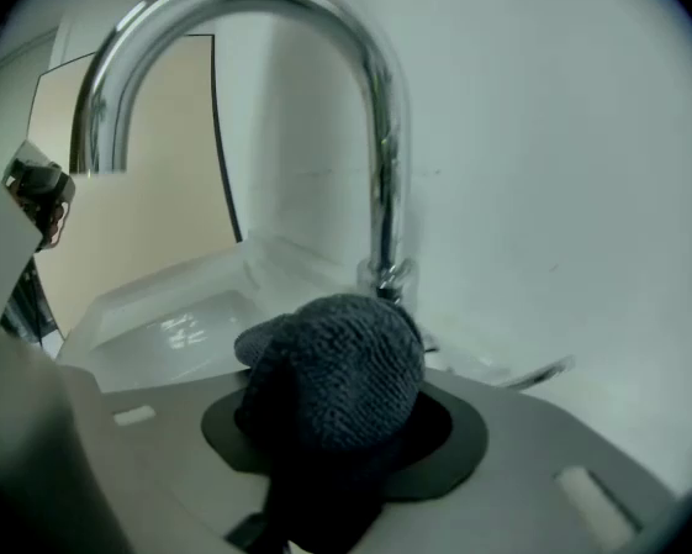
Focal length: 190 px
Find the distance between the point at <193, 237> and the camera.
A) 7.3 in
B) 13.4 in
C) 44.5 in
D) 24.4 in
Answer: D
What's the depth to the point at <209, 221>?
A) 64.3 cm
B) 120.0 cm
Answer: A
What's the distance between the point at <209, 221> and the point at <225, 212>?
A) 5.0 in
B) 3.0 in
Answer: B
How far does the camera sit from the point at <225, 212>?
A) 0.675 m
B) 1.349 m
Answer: A
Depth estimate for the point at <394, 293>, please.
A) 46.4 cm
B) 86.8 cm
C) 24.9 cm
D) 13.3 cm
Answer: D
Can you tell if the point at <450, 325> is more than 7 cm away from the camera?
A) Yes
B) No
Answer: A
